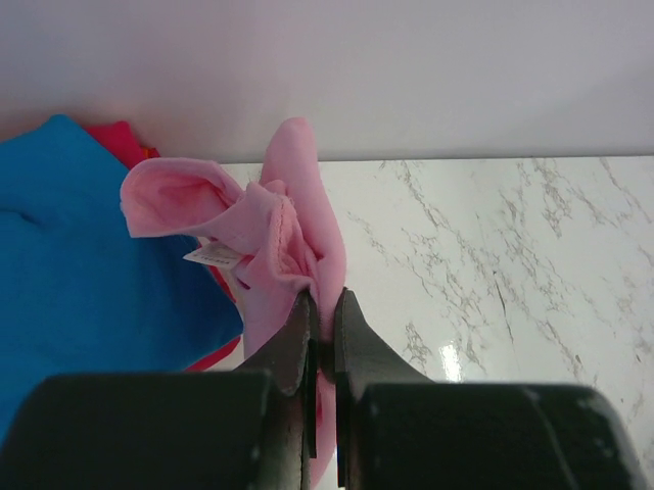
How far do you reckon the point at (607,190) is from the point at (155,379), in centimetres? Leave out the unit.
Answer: 84.2
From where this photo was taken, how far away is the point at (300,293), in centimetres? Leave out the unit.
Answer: 13.6
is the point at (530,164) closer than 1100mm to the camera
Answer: yes
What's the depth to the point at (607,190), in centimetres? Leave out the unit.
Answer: 70.1
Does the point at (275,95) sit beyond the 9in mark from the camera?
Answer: yes
